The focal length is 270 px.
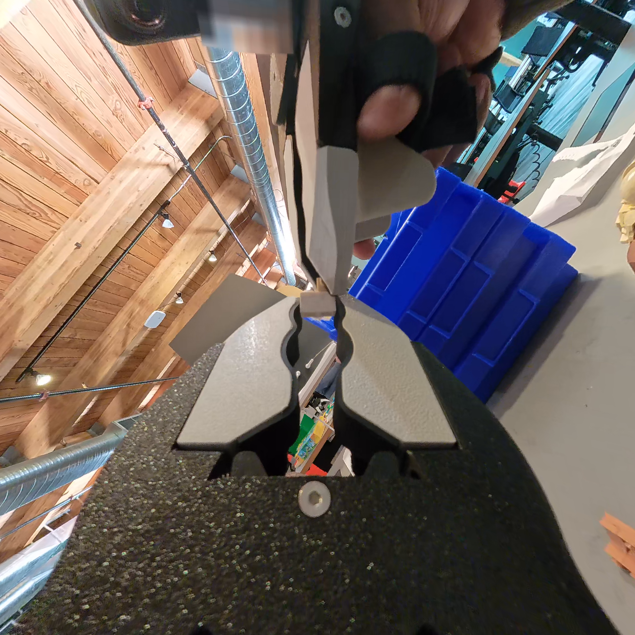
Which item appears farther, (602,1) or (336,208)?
(602,1)

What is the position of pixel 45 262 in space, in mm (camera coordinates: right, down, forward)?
(-2278, -465, 2234)

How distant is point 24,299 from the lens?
218.4 centimetres

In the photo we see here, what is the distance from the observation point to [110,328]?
339.0 cm

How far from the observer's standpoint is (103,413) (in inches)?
174.29

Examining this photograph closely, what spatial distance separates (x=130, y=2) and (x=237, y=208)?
399.9 cm

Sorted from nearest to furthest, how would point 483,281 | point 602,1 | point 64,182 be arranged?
point 483,281 < point 64,182 < point 602,1

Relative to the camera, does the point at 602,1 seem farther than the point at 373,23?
Yes

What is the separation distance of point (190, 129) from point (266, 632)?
3229 millimetres

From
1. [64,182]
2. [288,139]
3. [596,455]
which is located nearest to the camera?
[288,139]

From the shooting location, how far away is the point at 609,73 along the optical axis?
2.551ft

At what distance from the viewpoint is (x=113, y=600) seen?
0.039 meters

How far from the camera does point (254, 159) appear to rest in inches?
107.39

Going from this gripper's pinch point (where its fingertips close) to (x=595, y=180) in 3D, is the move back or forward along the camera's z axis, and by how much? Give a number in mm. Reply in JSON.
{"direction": "forward", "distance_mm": 175}

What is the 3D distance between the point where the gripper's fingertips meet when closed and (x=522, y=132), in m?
3.001

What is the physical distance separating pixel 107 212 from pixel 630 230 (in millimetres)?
3060

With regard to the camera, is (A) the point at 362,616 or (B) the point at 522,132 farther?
(B) the point at 522,132

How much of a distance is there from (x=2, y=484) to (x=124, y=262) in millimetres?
2287

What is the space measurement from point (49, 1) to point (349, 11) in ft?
9.089

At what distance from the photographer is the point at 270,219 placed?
3886mm

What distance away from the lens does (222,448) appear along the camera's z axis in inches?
2.46

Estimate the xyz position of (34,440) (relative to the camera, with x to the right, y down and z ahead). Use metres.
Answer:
(-3.381, 1.470, 3.187)

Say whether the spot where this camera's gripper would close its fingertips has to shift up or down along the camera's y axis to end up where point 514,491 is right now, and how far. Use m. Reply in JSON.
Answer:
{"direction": "down", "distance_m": 0.045}

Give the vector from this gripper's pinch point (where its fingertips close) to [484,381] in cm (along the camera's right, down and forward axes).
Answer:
(17.6, 7.6, 13.5)

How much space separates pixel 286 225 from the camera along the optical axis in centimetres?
476.2

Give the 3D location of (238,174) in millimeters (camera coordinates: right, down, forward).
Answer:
(-1102, -2004, 3723)

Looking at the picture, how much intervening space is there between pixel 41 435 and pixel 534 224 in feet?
15.858
